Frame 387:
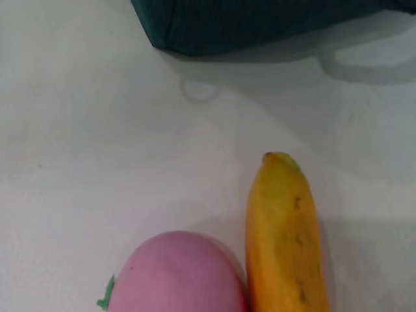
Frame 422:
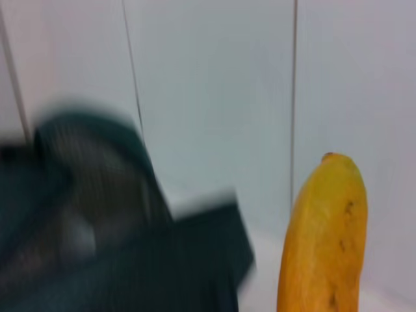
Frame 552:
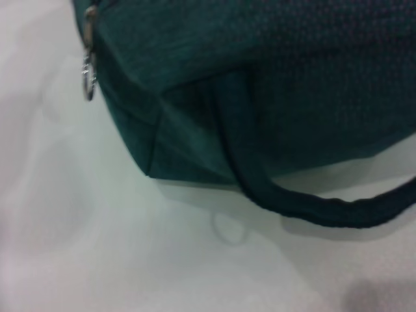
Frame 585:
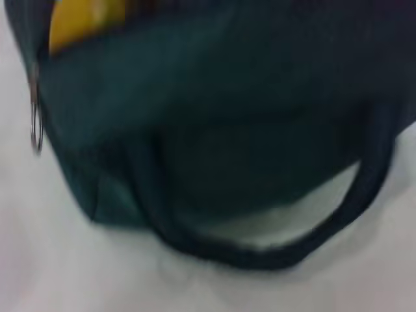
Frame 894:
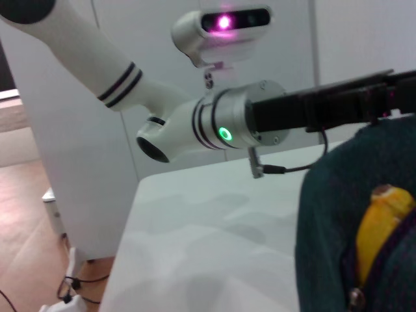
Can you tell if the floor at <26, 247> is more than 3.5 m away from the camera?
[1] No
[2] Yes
[1] No
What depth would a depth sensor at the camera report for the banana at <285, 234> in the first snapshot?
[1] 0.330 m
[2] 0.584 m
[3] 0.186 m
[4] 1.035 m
[3] 0.186 m
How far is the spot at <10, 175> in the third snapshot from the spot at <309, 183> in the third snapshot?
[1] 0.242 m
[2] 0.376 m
[1] 0.242 m
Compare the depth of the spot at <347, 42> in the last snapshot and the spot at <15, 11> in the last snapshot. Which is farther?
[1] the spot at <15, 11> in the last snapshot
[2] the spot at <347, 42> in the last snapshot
[2] the spot at <347, 42> in the last snapshot
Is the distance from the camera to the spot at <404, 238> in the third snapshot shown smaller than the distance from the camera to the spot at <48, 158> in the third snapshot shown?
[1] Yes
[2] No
[1] Yes
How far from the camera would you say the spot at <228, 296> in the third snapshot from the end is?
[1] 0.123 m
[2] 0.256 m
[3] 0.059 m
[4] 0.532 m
[2] 0.256 m
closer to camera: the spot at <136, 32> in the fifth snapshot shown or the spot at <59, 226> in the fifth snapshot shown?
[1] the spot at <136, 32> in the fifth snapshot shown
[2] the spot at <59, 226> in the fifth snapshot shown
[1] the spot at <136, 32> in the fifth snapshot shown
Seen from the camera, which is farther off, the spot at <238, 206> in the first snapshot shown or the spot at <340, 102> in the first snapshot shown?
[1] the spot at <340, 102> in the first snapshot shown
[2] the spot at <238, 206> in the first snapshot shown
[1] the spot at <340, 102> in the first snapshot shown
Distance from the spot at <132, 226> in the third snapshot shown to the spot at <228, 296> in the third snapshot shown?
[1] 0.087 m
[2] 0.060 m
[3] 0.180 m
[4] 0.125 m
[1] 0.087 m
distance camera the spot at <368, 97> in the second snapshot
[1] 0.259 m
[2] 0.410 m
[2] 0.410 m
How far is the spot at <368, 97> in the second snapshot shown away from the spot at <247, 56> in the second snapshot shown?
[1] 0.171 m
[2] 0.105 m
[1] 0.171 m
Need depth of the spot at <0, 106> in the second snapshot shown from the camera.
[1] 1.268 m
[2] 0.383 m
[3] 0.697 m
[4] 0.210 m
[1] 1.268 m
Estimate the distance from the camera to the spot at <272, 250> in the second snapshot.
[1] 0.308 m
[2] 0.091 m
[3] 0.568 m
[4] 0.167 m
[3] 0.568 m
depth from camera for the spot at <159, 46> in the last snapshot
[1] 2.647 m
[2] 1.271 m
[2] 1.271 m
